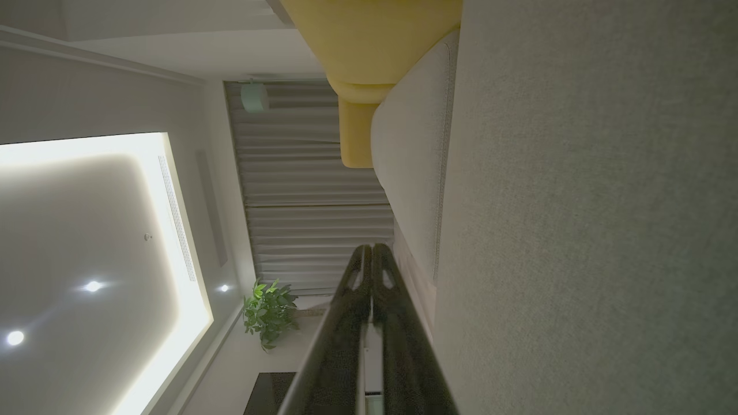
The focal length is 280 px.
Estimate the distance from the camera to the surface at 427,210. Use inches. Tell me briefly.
The surface at 427,210 lies at roughly 25.0in from the camera.

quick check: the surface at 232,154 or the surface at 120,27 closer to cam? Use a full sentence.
Looking at the surface at 232,154 and the surface at 120,27, the camera sits closer to the surface at 120,27.

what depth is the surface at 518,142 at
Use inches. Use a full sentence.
By my estimate, the surface at 518,142 is 8.2in from the camera.

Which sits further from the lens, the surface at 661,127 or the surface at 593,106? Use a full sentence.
Between the surface at 593,106 and the surface at 661,127, the more distant from the lens is the surface at 593,106.

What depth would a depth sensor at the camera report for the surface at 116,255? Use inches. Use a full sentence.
The estimated depth of the surface at 116,255 from the camera is 86.7in.

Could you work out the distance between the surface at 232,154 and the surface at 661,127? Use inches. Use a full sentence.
The distance separating the surface at 232,154 and the surface at 661,127 is roughly 158.6in.

